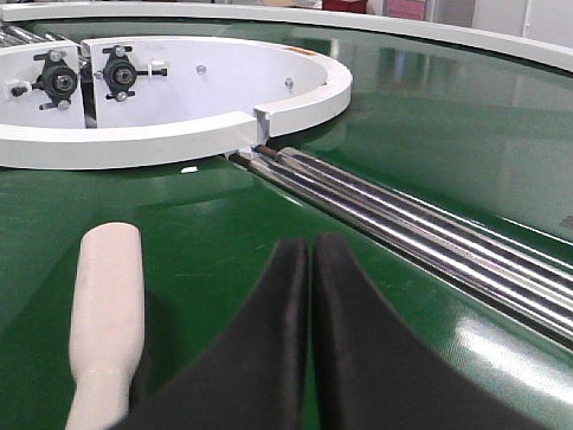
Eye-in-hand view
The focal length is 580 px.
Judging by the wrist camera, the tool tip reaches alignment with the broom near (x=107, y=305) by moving down.
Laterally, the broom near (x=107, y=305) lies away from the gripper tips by eleven centimetres to the left.
